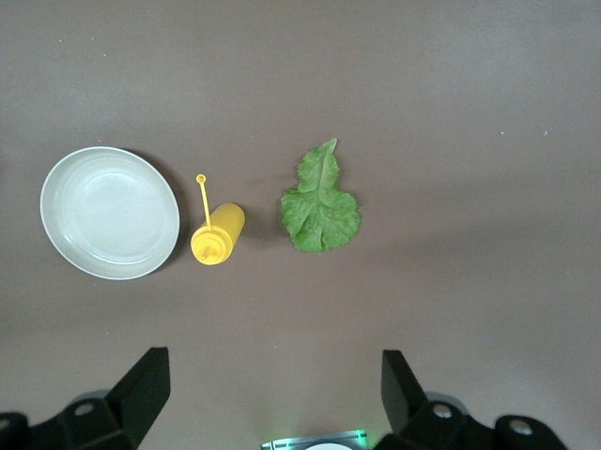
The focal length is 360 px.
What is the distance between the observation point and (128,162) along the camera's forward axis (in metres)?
0.52

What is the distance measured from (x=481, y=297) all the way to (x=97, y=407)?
60.4cm

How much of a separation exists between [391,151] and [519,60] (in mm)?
213

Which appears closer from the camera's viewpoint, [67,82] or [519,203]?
[67,82]

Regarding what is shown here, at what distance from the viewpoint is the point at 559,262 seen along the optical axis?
579 mm

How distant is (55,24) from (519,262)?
758mm

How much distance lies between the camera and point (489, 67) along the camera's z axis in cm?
50.2

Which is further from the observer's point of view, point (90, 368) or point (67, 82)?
point (90, 368)

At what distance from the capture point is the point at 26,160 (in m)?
0.53

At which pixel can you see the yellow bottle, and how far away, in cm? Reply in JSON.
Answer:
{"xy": [216, 234], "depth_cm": 40.7}

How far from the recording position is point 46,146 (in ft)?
1.71

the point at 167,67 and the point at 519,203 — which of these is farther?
the point at 519,203

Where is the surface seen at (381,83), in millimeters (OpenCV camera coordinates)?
(110, -200, 506)

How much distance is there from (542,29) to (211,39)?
1.477 ft

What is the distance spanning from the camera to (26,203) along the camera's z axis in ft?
1.78

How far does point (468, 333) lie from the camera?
2.002ft

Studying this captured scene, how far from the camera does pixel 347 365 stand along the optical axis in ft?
2.04

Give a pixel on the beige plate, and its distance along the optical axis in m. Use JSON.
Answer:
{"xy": [110, 213], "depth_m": 0.543}

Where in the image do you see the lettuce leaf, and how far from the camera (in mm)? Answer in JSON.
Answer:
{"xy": [321, 202], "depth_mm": 531}

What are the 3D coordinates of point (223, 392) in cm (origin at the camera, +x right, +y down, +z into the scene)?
(-13.9, 29.1, 63.4)
